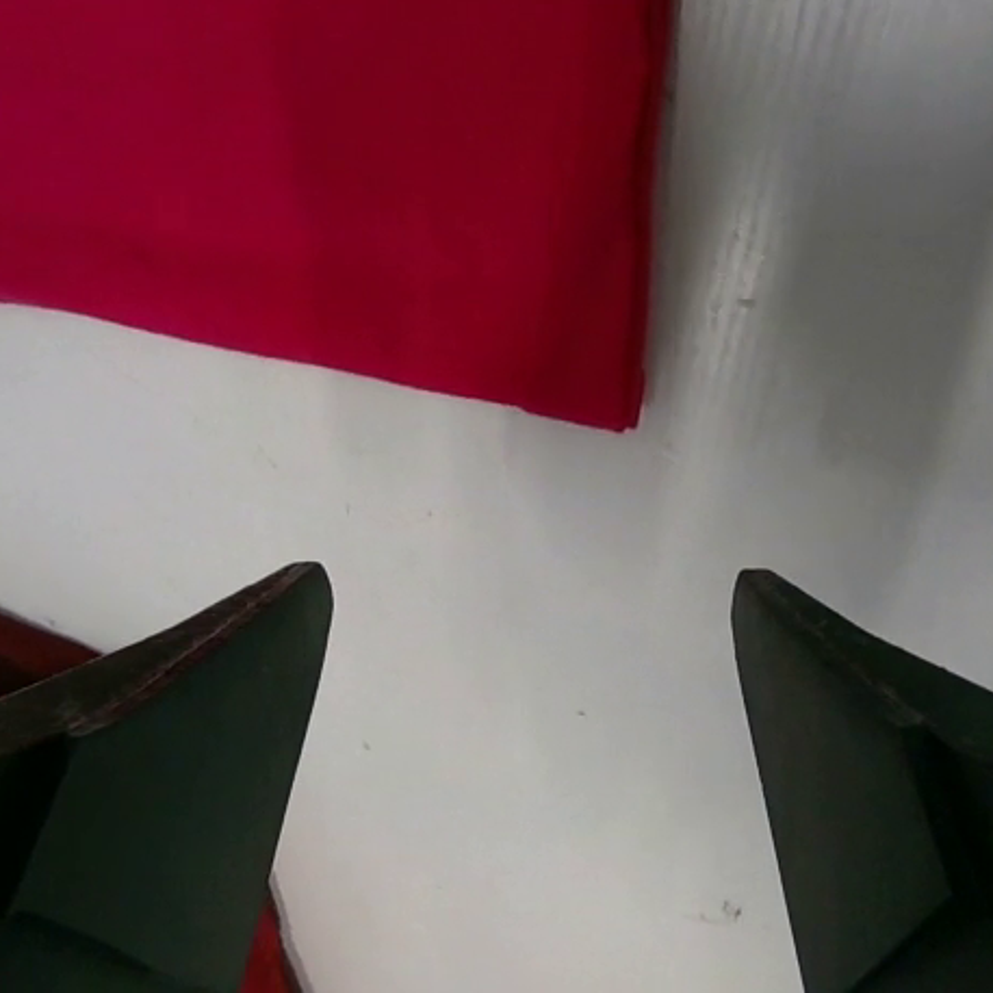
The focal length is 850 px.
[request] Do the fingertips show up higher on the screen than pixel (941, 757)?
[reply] Yes.
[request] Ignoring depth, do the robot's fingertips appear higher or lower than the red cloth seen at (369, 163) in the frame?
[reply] The robot's fingertips are lower in the frame.
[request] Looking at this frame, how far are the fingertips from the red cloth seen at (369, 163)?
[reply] The distance from the fingertips to the red cloth seen at (369, 163) is 93 millimeters.
